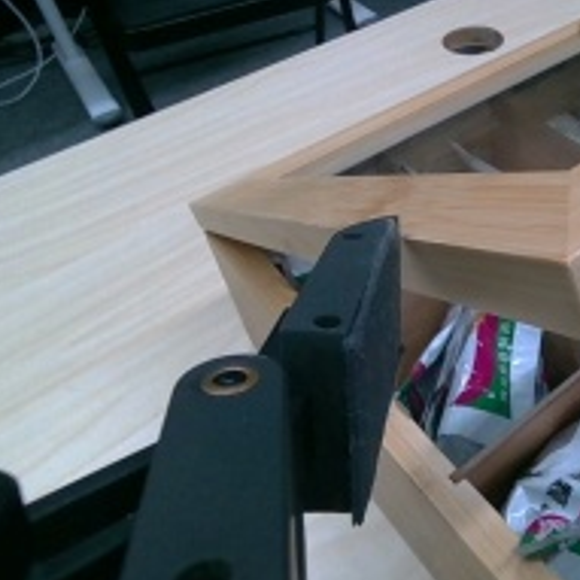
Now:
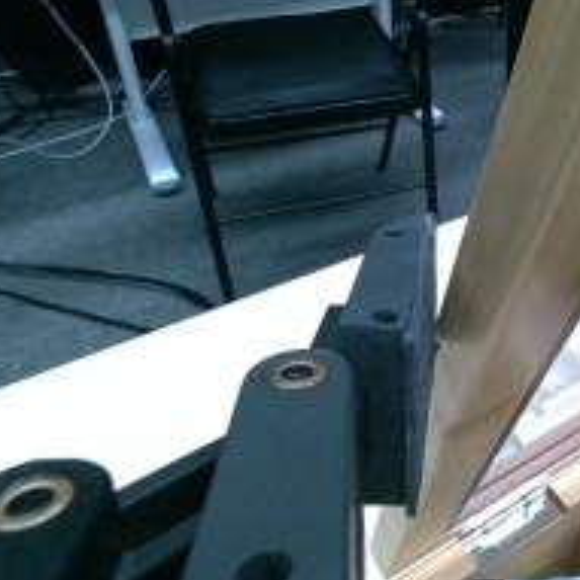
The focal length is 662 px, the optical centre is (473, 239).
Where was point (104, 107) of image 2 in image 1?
[33, 52]
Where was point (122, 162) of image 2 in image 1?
[61, 101]
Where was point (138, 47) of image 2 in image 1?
out of view
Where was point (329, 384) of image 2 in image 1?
on the gripper
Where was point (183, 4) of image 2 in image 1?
out of view
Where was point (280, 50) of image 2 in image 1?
out of view
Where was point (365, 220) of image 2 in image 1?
hidden
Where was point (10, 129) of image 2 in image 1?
out of view
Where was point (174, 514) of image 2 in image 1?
on the gripper
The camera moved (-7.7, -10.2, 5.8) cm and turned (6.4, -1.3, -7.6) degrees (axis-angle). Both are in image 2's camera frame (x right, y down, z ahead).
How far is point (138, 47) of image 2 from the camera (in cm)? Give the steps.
Same point in image 1: out of view, so can't triangulate
Estimated depth: about 185.7 cm
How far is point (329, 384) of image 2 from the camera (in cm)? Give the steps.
Same point in image 1: it moves with the camera, so can't triangulate
Estimated depth: about 6.8 cm
